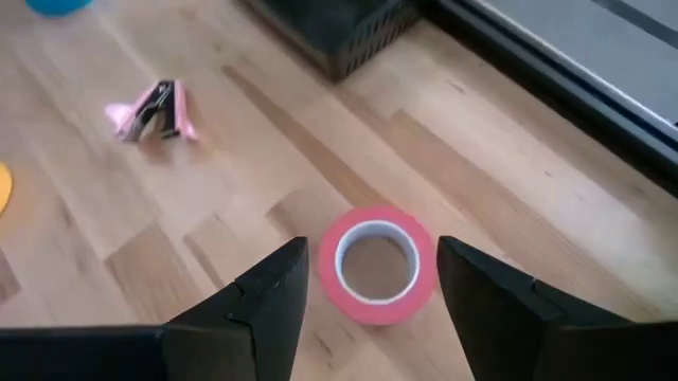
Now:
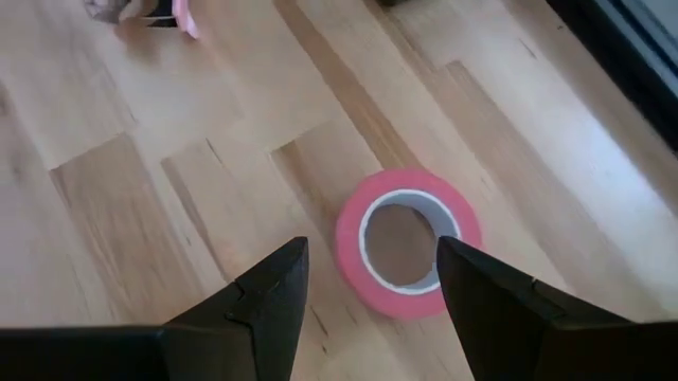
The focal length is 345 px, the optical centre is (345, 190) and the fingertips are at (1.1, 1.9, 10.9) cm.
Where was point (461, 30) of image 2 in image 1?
[398, 85]
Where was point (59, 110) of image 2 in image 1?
[105, 215]
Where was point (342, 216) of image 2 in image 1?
[322, 250]
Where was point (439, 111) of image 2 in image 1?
[392, 153]
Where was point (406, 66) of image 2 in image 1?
[360, 124]
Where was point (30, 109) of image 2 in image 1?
[86, 219]
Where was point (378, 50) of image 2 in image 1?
[336, 116]
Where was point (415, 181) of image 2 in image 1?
[381, 213]
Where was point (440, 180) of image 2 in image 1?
[400, 210]
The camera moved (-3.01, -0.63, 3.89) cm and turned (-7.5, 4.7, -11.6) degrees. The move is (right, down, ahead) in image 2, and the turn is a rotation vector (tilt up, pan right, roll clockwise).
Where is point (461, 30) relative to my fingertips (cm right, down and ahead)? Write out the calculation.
Same point in image 1: (398, 85)
Lens distortion: small
Without the rotation = (398, 85) rotated by (7.5, -4.7, 11.6) degrees = (397, 46)
Parallax in x = 397 - 461 = -64 px
Pixels from centre = 397 - 345 = 52 px
Depth = (focal length · move right - pixels from centre · move ahead) / parallax = (345 · (-3.01) - 52 · 3.89) / (-64) = (-1038.45 - 202.28) / (-64) = -1240.73 / (-64) = 19.4 cm
Right of the camera = (x - centre x) · depth / focal length = (461 - 345) · 19.4 / 345 = 6.5 cm
Down from the camera = (y - centre y) · depth / focal length = (30 - 190) · 19.4 / 345 = -9.0 cm
From the fingertips = (right, down, depth) - fingertips = (6.5, -9.0, 19.4) - (1.1, 1.9, 10.9) = (5.4, -10.9, 8.5) cm
Between the fingers? no
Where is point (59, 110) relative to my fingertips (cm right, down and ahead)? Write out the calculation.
Same point in image 1: (105, 215)
Lens distortion: small
Without the rotation = (105, 215) rotated by (7.5, -4.7, 11.6) degrees = (63, 115)
Parallax in y = 115 - 110 = 5 px, too small to triangulate
Depth ≈ 16.4 cm
Right of the camera ≈ -13.8 cm
Down from the camera ≈ -3.9 cm
From the fingertips = (right, down, depth) - fingertips = (-13.8, -3.9, 16.4) - (1.1, 1.9, 10.9) = (-14.9, -5.8, 5.5) cm
Between the fingers? no
